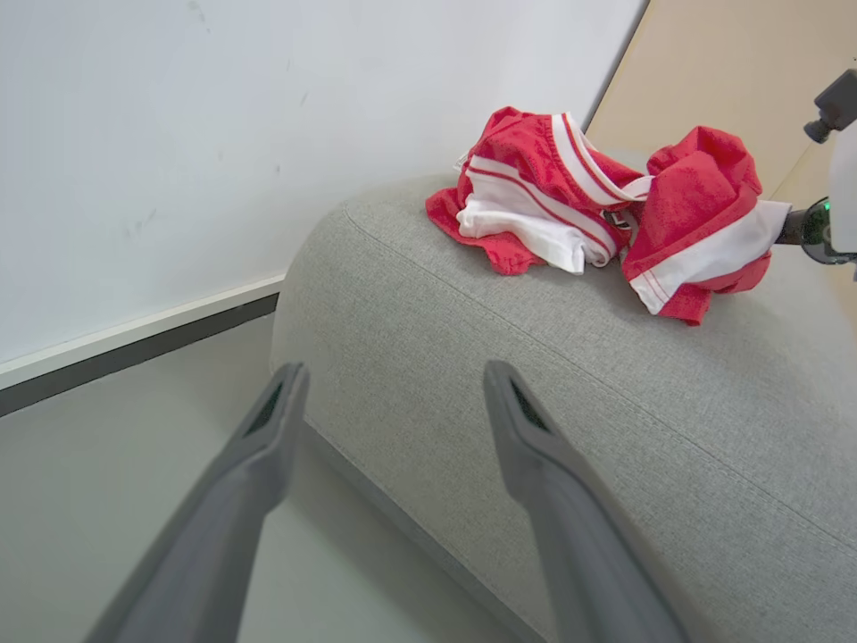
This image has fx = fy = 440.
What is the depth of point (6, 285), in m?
0.42
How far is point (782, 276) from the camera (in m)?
0.43
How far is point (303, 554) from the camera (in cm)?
46.8
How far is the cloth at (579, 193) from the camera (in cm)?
31.9
